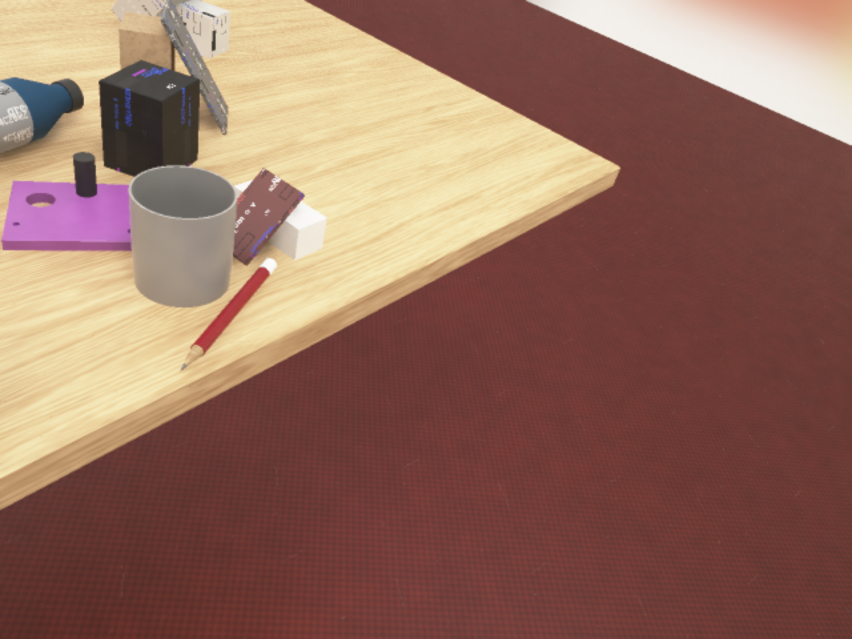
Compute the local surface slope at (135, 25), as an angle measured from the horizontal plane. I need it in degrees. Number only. 2
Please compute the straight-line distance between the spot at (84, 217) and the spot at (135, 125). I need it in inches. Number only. 4.0
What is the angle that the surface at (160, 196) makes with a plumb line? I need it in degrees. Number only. 0
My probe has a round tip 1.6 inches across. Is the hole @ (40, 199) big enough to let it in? no
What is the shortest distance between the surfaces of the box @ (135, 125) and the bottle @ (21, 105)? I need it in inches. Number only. 2.1
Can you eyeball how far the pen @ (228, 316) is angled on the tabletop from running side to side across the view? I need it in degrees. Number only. 75
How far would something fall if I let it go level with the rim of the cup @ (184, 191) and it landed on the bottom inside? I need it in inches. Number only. 2.9
